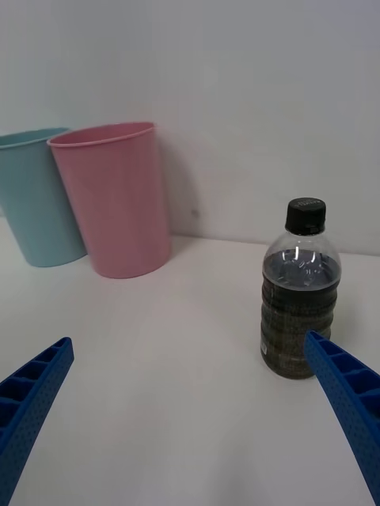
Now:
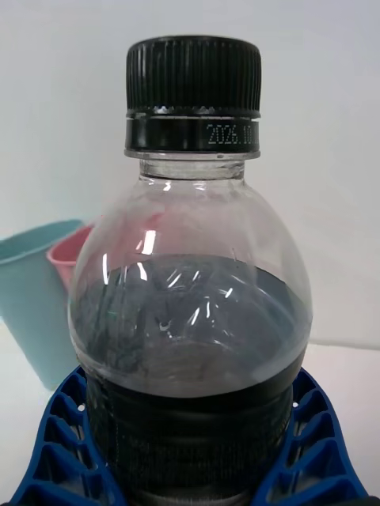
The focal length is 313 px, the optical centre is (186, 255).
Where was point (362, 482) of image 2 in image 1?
[250, 303]
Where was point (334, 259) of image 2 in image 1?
[259, 172]
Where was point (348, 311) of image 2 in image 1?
[266, 214]
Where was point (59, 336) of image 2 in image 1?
[44, 215]
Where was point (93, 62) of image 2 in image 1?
out of view
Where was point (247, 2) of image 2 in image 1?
out of view
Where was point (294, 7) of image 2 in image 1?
out of view
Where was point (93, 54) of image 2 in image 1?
out of view
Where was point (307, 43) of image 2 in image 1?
out of view
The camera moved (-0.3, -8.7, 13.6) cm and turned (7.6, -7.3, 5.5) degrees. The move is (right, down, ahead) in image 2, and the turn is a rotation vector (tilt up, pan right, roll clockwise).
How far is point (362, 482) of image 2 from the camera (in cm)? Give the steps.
In image 1: (250, 303)
Lens distortion: too large to triangulate
Estimated depth ≈ 26.8 cm
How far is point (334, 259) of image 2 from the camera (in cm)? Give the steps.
In image 1: (259, 172)
Lens distortion: small
Corrected for the turn = (259, 172) rotated by (-7.6, 7.3, -5.5) degrees = (293, 204)
Shift in y = 204 - 259 = -55 px
Pixels from centre = 204 - 255 = -51 px
Depth = (focal length * move down - pixels from centre * move ahead) / shift = (313 * (-8.7) - (-51) * 13.6) / (-55) = (-2723.1 - (-693.6)) / (-55) = -2029.5 / (-55) = 36.9 cm
